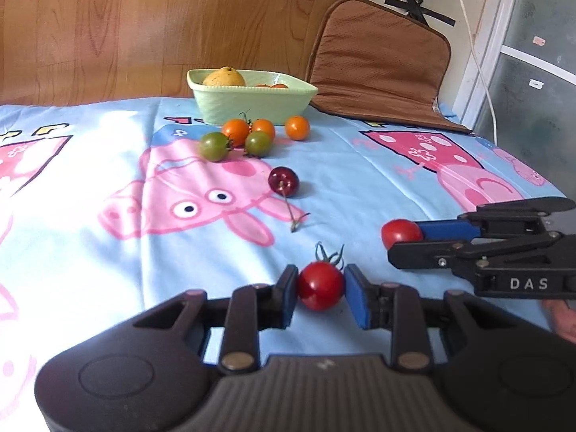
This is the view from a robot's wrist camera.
With a gradient filter shading the upper part of the frame, which of the dark cherry at (283,181) or the yellow fruit at (224,76) receives heavier shading? -> the yellow fruit
Would taping a card over the right half of the image leave the brown cushion at (378,60) mostly uncovered? -> no
